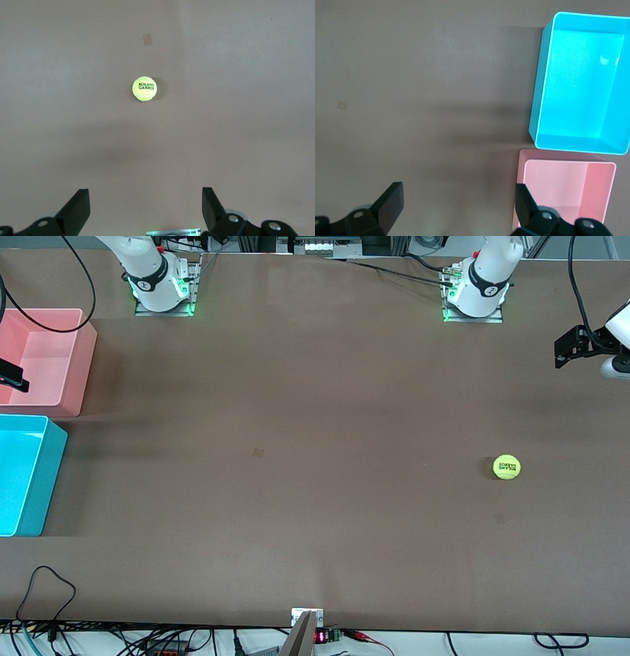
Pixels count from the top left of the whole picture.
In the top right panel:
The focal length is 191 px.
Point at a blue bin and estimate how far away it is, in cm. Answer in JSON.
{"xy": [539, 98], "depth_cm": 47.9}
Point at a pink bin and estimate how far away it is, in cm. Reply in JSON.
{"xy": [561, 192], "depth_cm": 62.2}
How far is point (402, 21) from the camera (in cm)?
51.4
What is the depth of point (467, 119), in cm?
57.4
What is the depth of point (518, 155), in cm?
59.8
